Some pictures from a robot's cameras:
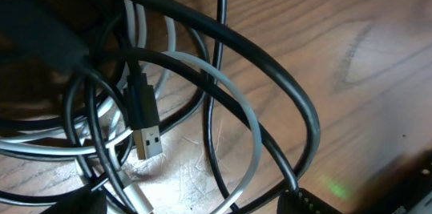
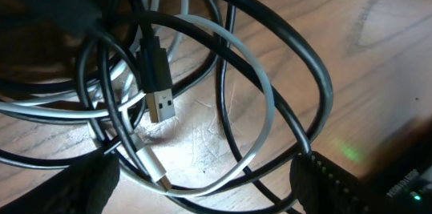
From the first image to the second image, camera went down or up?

down

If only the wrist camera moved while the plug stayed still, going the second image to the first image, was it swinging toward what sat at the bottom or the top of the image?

the top

